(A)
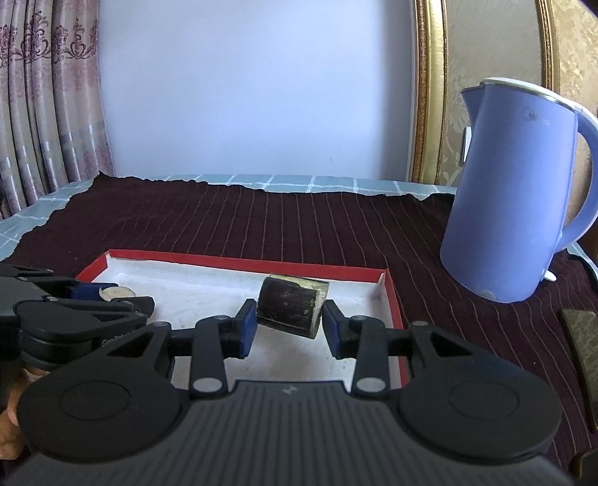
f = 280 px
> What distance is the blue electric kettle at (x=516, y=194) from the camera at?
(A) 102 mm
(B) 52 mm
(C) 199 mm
C
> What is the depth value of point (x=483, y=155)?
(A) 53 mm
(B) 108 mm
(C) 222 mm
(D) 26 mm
C
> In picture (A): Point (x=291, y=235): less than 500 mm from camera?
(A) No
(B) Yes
B
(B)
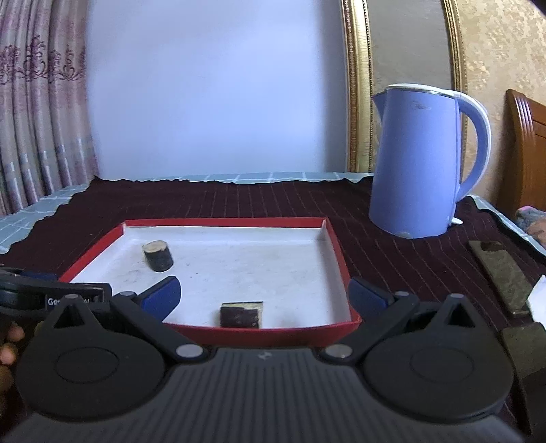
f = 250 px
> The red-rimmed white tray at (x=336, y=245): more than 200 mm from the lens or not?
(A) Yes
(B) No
A
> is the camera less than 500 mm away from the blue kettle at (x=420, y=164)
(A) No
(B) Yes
B
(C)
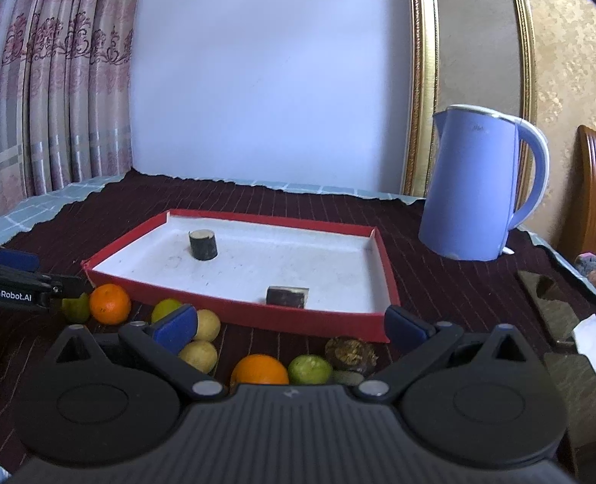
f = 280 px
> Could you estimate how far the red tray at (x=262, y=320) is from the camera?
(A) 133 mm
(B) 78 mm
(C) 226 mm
C
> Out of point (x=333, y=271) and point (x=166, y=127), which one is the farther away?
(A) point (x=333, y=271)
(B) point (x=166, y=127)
B
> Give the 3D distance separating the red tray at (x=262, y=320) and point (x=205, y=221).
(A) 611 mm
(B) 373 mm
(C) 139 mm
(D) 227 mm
D
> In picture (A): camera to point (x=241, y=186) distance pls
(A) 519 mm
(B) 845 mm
A
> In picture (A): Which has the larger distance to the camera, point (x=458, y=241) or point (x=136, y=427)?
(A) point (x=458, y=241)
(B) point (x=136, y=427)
A
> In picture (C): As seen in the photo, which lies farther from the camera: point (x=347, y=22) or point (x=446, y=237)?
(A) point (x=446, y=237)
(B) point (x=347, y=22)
B
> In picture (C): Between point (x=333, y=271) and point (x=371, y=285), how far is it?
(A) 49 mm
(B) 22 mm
A
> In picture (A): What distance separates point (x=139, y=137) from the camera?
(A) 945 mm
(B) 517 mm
A
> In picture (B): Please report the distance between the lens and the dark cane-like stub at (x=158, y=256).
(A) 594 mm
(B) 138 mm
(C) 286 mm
C
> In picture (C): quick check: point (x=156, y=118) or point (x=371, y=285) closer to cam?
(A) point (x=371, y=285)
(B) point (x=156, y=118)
A
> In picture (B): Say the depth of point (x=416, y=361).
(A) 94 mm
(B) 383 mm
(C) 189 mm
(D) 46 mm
D
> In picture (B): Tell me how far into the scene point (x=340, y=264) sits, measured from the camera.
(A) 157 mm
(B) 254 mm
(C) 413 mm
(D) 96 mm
B
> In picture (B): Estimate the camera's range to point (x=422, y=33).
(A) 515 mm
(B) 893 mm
A
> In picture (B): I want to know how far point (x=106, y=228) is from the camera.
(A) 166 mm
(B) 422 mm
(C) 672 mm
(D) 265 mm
B
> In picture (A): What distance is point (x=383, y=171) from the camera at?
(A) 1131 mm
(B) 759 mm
B
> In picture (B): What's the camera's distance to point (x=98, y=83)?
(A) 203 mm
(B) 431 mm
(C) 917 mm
C
